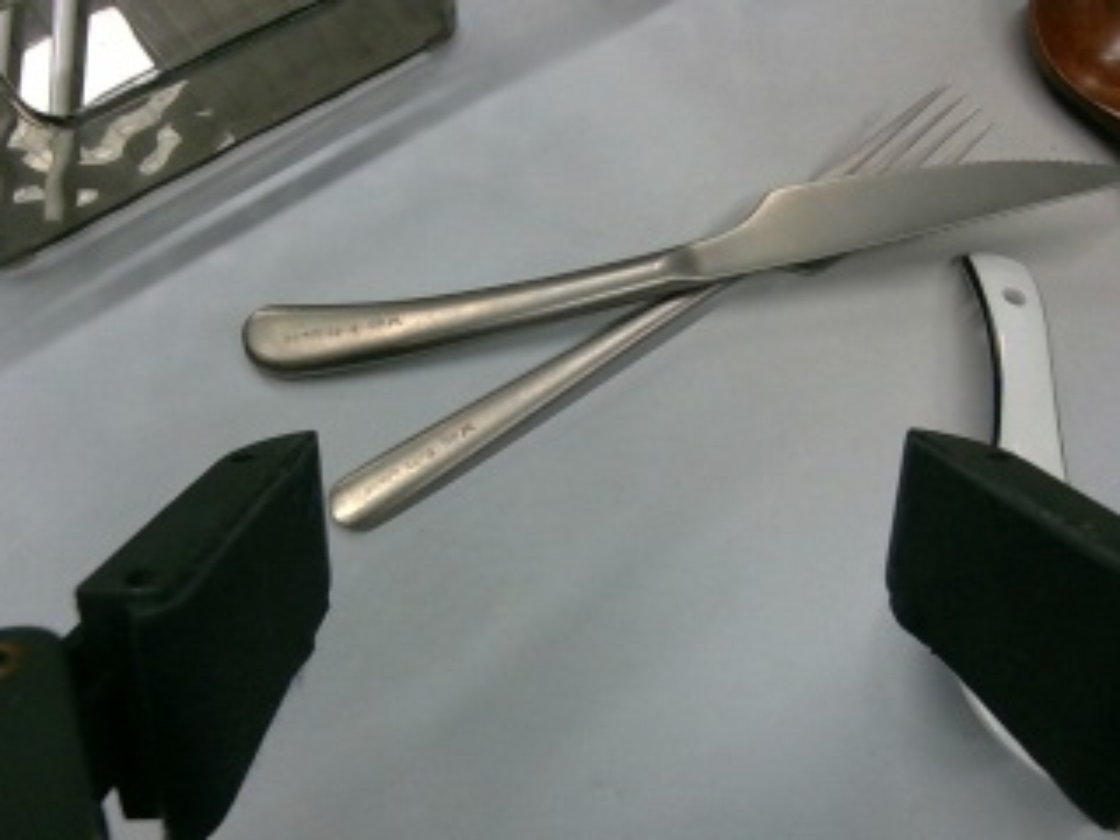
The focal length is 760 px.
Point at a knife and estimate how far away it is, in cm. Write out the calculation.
Pixel: (820, 218)
Edges: (246, 352), (1072, 162)
Span in pixels = √((1072 − 246)² + (352 − 162)²) = 848 px
Actual span ≈ 21.7 cm
Depth = focal length × actual span / span in pixels = 760 × 21.7 / 848 = 19.4 cm
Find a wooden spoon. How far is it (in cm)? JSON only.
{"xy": [1104, 40], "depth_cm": 22.0}
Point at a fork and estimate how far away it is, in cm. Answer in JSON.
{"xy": [393, 481], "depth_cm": 17.9}
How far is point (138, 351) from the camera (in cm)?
18.9
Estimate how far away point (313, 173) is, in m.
0.211
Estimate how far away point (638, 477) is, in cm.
18.3
